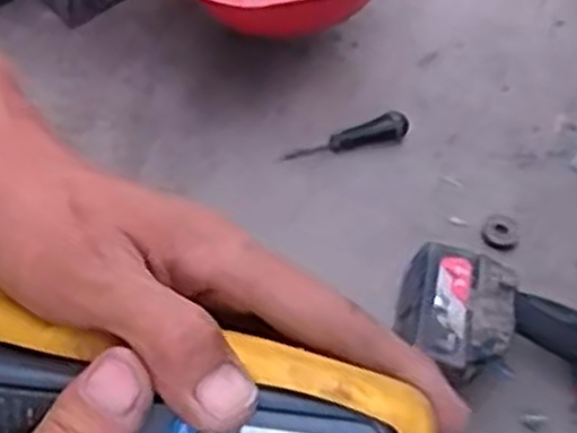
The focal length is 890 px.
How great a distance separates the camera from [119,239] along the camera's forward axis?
280 millimetres

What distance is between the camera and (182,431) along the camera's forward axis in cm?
27.2

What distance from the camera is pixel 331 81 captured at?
93.8 cm

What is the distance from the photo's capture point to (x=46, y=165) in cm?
29.6

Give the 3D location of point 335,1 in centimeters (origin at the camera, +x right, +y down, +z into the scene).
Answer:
(4.0, -19.1, 80.4)

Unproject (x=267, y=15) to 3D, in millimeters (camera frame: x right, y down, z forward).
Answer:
(-20, -179, 794)

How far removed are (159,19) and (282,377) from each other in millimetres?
755

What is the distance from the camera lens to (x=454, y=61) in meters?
0.950

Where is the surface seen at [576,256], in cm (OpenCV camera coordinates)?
(25.1, 3.2, 87.8)

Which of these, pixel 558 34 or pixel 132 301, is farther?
pixel 558 34

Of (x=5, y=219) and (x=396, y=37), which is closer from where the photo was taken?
(x=5, y=219)

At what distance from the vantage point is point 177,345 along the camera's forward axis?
0.260 meters

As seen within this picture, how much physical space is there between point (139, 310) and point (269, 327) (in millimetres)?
51

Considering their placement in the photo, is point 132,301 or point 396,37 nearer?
point 132,301

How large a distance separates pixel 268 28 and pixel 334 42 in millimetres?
153

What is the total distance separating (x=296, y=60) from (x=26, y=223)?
0.698m

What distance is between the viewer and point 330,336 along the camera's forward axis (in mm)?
293

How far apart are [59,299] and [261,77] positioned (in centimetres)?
70.6

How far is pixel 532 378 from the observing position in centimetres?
81.9

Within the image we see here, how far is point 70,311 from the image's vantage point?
27.1 cm

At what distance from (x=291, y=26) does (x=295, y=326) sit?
1.828ft
